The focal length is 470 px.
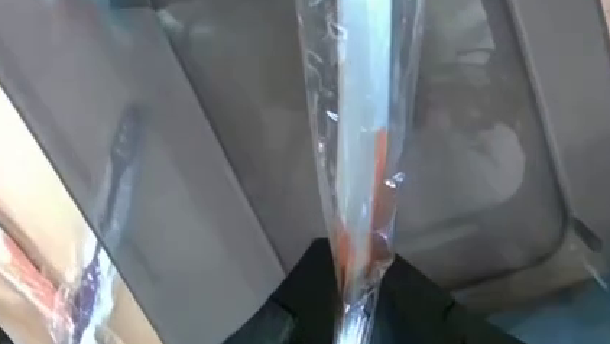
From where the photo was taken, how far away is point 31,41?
0.624 ft

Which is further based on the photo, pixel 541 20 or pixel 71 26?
pixel 71 26

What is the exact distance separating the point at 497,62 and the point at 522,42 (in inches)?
0.40

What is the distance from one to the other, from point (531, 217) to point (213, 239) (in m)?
0.133

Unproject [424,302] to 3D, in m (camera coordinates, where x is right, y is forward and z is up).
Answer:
(0.019, 0.073, -0.021)

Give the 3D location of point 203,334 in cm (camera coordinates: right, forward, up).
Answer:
(-5.0, 22.7, -8.0)

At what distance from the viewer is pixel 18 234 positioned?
0.224 metres

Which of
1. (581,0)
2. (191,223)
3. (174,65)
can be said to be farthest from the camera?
(191,223)

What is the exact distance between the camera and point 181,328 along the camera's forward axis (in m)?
0.228

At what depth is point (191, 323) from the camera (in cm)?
22.6

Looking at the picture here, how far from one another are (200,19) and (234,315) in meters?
0.133

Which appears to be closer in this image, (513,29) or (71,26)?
(513,29)

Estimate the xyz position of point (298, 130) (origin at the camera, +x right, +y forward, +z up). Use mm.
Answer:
(-3, 187, 16)

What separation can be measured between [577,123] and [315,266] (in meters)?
0.133

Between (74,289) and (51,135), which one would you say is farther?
(74,289)

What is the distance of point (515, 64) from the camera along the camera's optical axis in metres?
0.167

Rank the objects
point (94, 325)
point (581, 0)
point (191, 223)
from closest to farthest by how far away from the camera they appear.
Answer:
point (581, 0), point (191, 223), point (94, 325)

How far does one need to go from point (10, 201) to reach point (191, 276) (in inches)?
3.64

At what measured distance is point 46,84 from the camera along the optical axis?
0.642ft

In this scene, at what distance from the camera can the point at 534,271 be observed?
19.0 cm

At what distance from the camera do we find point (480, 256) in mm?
192

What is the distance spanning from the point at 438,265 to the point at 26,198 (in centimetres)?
18.9

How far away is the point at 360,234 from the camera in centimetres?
9.4
